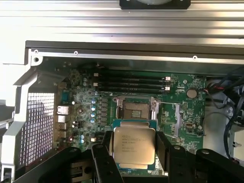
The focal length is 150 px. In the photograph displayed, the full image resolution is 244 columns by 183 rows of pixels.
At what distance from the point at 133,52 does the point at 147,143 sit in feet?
0.33

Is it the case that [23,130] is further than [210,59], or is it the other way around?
[23,130]

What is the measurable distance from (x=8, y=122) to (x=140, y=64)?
265 mm

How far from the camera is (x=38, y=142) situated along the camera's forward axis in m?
0.24

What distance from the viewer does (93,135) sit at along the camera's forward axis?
0.32m

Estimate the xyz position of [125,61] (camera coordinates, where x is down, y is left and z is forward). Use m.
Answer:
(-0.050, -0.006, 0.237)

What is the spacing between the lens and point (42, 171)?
0.08 metres

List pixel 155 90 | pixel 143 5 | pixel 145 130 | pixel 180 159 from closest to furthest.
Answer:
1. pixel 180 159
2. pixel 145 130
3. pixel 155 90
4. pixel 143 5

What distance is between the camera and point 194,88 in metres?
0.31

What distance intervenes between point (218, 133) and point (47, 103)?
35.0 centimetres

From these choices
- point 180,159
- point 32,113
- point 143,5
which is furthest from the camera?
point 143,5

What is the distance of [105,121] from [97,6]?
0.27 meters

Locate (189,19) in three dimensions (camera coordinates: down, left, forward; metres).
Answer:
(-0.169, -0.155, 0.339)

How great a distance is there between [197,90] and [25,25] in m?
0.43

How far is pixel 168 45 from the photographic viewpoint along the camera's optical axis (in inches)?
6.70

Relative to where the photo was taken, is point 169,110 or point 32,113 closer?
point 32,113

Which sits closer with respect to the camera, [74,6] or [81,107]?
[81,107]

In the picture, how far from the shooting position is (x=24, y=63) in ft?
0.60

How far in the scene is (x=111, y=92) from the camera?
1.066 feet

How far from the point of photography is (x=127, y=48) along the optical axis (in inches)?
6.81

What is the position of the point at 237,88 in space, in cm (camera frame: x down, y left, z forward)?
(-0.9, -23.6, 30.3)

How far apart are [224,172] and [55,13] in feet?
1.40

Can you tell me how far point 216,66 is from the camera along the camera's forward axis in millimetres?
206
